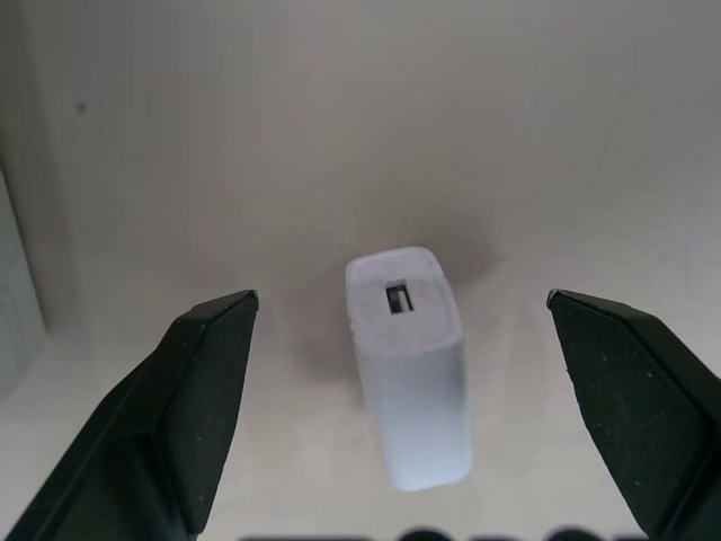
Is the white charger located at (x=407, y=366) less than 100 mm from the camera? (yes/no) yes
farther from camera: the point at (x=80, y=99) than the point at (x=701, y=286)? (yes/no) no
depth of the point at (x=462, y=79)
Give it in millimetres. 89 mm
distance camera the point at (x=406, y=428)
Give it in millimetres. 93 mm
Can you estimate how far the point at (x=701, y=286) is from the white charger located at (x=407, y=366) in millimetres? 94 mm
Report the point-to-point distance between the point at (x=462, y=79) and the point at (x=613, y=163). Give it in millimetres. 41 mm
